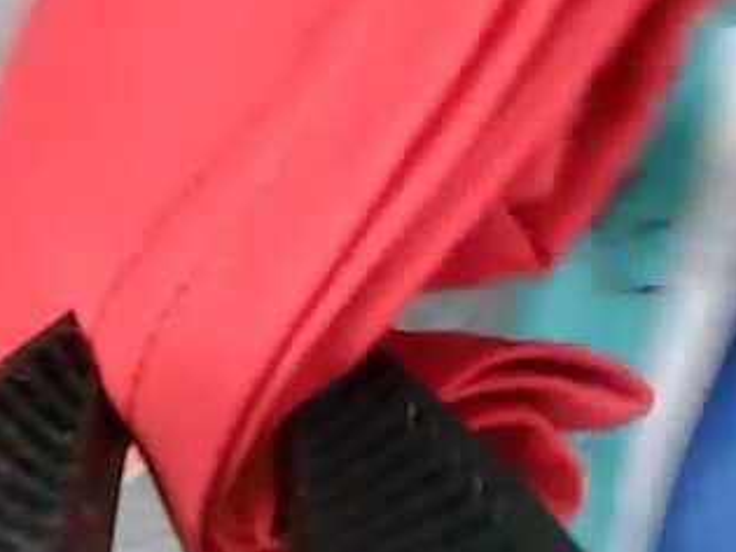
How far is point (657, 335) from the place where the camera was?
222mm

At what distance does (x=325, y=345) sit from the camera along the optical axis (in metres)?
0.114

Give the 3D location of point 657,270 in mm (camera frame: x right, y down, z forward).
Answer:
(59, -2, 224)

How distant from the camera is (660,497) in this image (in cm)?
18.6

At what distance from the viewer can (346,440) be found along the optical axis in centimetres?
10.8

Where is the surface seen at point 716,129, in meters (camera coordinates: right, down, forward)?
(0.071, -0.030, 0.221)

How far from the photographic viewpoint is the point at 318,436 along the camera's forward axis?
0.358ft

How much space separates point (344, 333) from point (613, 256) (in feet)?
0.411

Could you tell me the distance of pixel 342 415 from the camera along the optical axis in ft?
0.366

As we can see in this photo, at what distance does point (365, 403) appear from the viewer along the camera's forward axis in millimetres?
113

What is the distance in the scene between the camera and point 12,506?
0.094 m

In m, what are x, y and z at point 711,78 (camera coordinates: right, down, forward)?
(0.070, -0.041, 0.222)

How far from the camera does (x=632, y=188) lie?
22.4 centimetres
